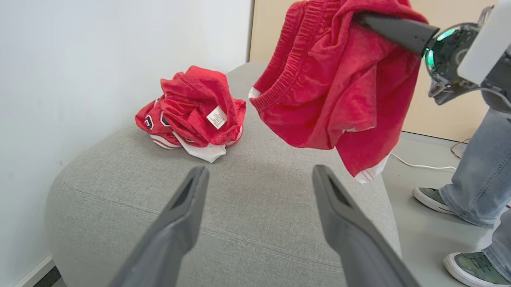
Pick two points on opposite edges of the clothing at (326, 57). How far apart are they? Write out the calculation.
Physical span ≈ 14.2 cm
Endpoints: (280, 36), (411, 97)
Span in pixels = √((411 − 280)² + (97 − 36)²) = 145 px
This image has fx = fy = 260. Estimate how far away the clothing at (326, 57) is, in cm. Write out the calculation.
Distance = focal length × physical span ÷ span in pixels = 260 × 14.2 ÷ 145 = 25.5 cm
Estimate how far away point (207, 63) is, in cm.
108.1
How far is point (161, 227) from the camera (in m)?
0.076
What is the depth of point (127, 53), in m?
0.640
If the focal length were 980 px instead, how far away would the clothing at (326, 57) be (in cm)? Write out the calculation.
Distance = focal length × physical span ÷ span in pixels = 980 × 14.2 ÷ 145 = 96.0 cm
